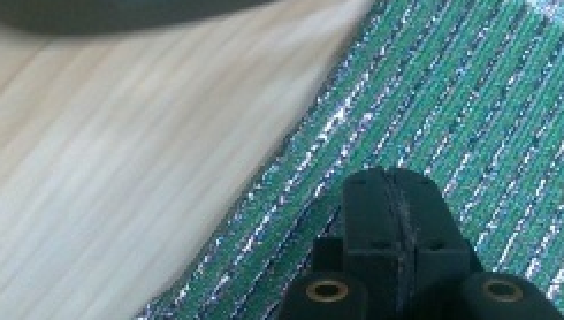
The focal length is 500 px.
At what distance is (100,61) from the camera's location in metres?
0.145

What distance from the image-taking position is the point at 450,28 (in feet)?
0.460

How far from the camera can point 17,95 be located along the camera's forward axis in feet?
0.470

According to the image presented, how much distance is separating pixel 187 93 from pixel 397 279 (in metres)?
0.085

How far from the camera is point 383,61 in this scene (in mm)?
138

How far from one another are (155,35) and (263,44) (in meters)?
0.030

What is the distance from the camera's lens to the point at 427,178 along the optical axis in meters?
0.103

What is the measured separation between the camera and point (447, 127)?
12.5 cm

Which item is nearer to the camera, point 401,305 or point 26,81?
point 401,305

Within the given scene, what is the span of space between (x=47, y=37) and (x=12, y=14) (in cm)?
1.2

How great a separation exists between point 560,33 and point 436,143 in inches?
2.19

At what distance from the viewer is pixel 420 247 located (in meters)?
0.077

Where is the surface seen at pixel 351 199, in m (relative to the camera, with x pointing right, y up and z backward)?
(0.013, -0.007, -0.093)

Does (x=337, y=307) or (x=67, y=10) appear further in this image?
(x=67, y=10)

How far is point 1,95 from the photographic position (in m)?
0.143

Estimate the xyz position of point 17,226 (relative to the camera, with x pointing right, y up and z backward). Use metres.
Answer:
(-0.066, -0.017, -0.132)

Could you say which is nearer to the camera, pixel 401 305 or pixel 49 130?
pixel 401 305

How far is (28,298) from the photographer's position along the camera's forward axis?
126mm

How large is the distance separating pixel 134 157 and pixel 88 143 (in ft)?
0.042

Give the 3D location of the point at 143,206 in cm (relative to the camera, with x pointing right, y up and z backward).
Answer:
(-3.5, -1.2, -13.1)
